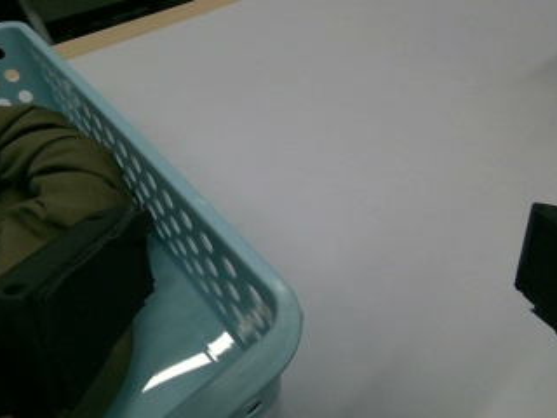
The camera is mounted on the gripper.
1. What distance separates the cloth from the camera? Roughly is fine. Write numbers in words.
Eight inches.
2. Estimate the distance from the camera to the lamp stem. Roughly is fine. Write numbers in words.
Not in this picture.
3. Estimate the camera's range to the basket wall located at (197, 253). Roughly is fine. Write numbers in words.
Six inches.
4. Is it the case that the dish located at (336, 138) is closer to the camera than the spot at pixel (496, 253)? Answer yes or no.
Not visible.
